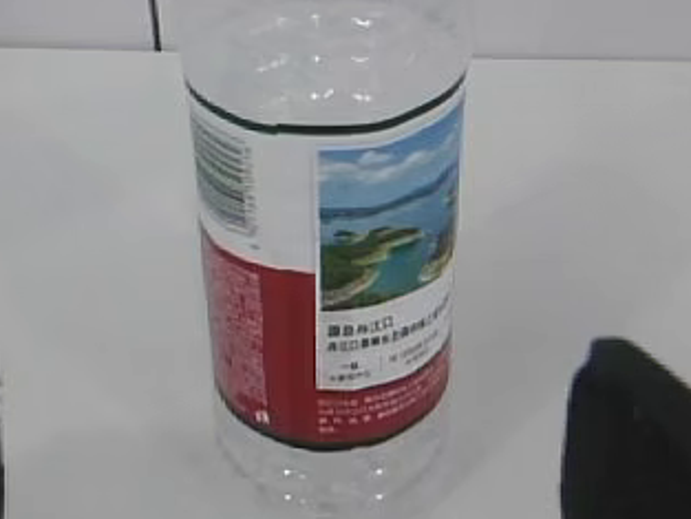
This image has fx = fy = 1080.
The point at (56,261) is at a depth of 384 mm.
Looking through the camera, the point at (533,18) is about 488 mm away.
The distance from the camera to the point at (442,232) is 243 mm.
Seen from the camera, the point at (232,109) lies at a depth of 217 mm.
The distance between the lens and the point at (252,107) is 214 mm.
